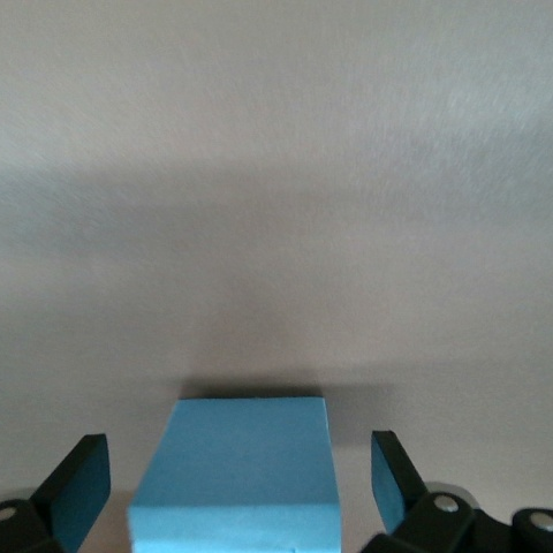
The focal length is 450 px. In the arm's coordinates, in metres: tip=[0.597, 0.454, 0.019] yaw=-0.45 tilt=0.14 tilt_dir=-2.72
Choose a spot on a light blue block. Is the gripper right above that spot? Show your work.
Light blue block: at (239, 484)
Spot straight below the gripper: (240, 440)
Gap right in the image: about 0.005 m
Gap up in the image: about 0.009 m (measured in the arm's xy plane; from this camera angle, the point appears below the landing spot)
Image right, in the arm's axes = (cos(yaw), sin(yaw)) = (cos(-0.45), sin(-0.45)) = (0.900, -0.435)
Image up, in the arm's axes = (-sin(yaw), cos(yaw)) = (0.435, 0.900)
Move = gap right * image right + gap up * image up = 0.005 * (0.900, -0.435) + 0.009 * (0.435, 0.900) = (0.008, 0.006) m
Target = tip + move = (0.597, 0.454) + (0.008, 0.006) = (0.605, 0.460) m
Length of the move = sqrt(0.008^2 + 0.006^2) = 0.010 m
Lined up (within 0.02 m)? 0.010 < 0.02, so yes
